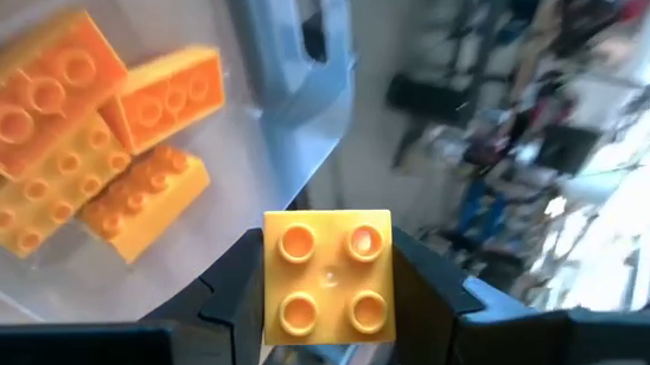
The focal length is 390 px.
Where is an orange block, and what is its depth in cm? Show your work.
Position in the image: (171, 95)
Opposite edges: (148, 63), (185, 127)
Size in pixels = √((185 - 148)² + (127 - 63)²) = 74 px
Physical size ≈ 3.7 cm
Distance from the camera = focal length · physical size / size in pixels = 390 · 3.7 / 74 = 19.5 cm
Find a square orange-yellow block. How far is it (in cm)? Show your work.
Position in the image: (329, 268)
Opposite edges: (328, 212), (330, 343)
Size in pixels = √((330 - 328)² + (343 - 212)²) = 131 px
Physical size ≈ 3.0 cm
Distance from the camera = focal length · physical size / size in pixels = 390 · 3.0 / 131 = 8.9 cm
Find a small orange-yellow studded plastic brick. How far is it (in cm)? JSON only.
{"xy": [14, 210], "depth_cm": 15.4}
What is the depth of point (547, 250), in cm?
320.2
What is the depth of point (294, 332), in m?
0.087
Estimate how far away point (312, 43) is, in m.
0.225
